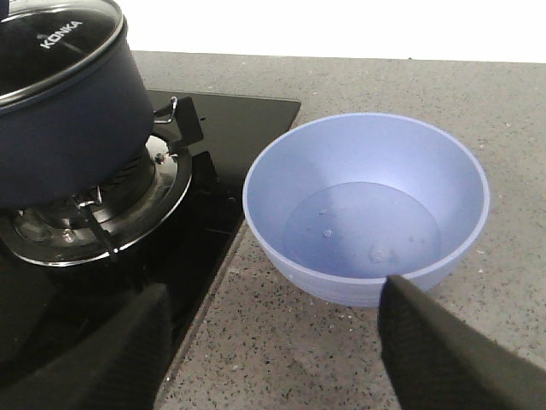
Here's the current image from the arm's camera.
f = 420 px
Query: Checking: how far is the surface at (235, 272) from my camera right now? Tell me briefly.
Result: Looks like 315 mm.
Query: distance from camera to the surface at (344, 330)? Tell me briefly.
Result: Depth: 271 mm.
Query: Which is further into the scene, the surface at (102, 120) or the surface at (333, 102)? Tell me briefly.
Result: The surface at (333, 102) is the more distant one.
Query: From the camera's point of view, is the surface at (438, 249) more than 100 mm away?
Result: yes
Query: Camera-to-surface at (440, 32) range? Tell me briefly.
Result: Looks like 459 mm.
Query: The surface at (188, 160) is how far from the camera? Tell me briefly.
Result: Its depth is about 396 mm.
